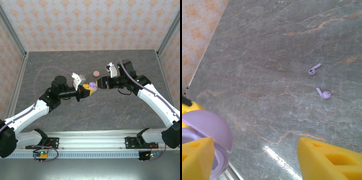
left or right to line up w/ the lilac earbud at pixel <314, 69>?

right

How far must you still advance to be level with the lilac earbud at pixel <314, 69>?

24.2 cm

